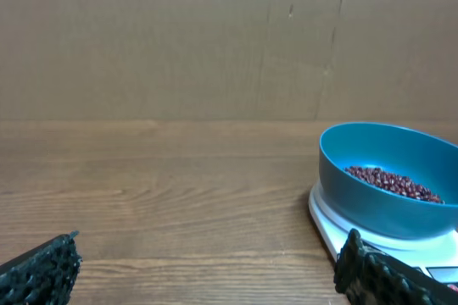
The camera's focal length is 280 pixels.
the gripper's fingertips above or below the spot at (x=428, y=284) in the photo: above
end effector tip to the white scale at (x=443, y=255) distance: 30.7 centimetres
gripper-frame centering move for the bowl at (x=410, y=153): 25.4 centimetres to the right, then 8.2 centimetres down
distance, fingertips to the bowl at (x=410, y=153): 36.2 centimetres
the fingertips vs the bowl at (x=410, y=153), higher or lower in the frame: lower
